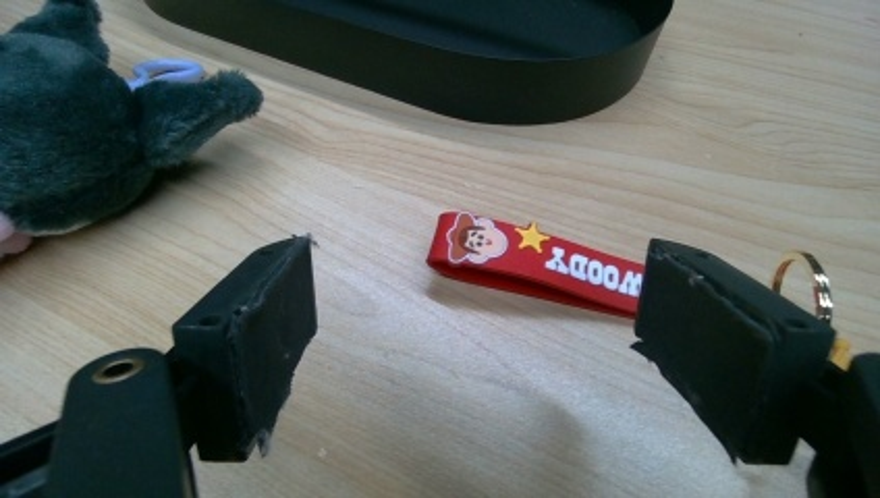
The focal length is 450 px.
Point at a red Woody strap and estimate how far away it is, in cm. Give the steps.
Position in the image: (497, 254)
Edges: (529, 295), (543, 233)
Apparent size = √((543 − 529)² + (295 − 233)²) = 64 px
Actual size ≈ 2.0 cm
Distance from the camera = focal length × actual size / apparent size = 450 × 2.0 / 64 = 14.1 cm
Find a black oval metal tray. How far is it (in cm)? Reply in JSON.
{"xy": [490, 61], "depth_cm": 16.7}
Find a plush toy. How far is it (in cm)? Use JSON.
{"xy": [96, 129], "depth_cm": 13.1}
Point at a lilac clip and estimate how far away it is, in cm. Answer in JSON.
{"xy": [162, 69], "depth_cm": 19.8}
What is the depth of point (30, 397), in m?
0.117
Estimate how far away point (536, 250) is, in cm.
13.3
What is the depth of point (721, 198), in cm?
16.9
